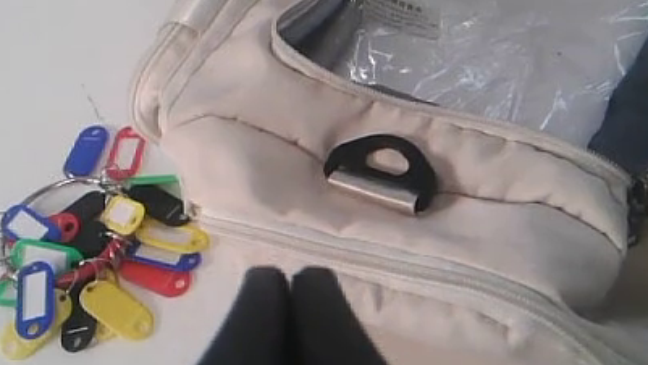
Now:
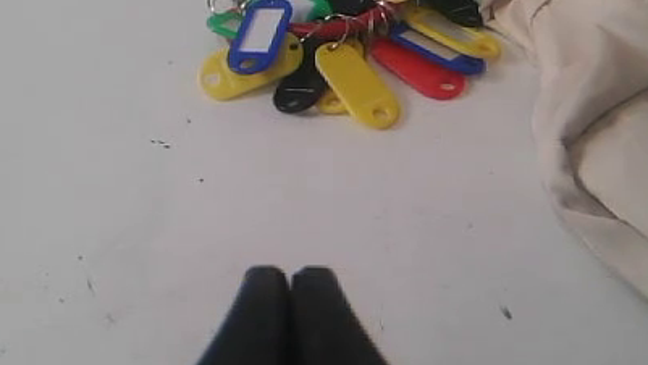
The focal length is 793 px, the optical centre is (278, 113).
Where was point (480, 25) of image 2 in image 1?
[188, 221]
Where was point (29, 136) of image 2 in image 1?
out of view
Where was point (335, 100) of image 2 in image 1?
[105, 329]
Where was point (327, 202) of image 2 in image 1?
out of view
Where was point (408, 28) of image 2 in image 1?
[139, 244]
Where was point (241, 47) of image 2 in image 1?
[24, 316]
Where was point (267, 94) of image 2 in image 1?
[55, 341]
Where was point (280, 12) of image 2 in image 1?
[43, 274]
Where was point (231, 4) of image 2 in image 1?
[2, 270]
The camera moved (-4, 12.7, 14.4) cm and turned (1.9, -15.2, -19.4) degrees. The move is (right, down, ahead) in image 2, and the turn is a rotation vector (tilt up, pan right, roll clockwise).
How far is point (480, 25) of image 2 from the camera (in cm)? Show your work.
In image 1: (188, 221)
Lens distortion: small
Corrected for the turn = (188, 221) rotated by (-1.9, 15.2, 19.4) degrees = (360, 247)
Shift in y = 247 - 25 = 222 px
Pixels from centre = 247 - 113 = 134 px
Depth = (focal length * move down - pixels from centre * move ahead) / shift = (793 * 12.7 - 134 * 14.4) / 222 = (10071.1 - 1929.6) / 222 = 8141.5 / 222 = 36.7 cm
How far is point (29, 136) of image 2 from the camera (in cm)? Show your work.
In image 1: out of view, so can't triangulate
Estimated depth ~ 33.1 cm
